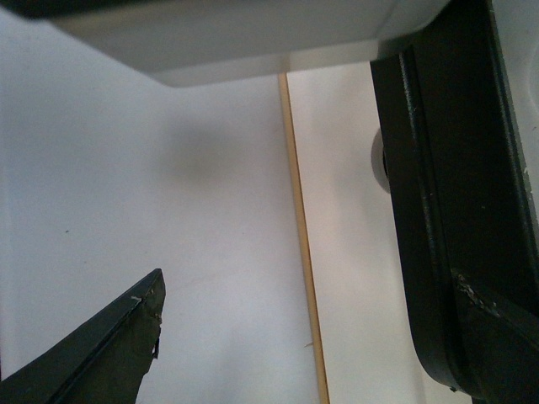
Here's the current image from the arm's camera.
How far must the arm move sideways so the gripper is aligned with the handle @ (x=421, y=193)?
right by 3.5 centimeters
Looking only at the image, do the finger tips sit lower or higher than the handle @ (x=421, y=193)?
lower
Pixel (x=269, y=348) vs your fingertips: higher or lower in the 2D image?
lower
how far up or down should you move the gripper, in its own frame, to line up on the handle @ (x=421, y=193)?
up by 2.6 centimeters
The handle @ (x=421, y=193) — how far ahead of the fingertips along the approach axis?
about 0.8 centimeters
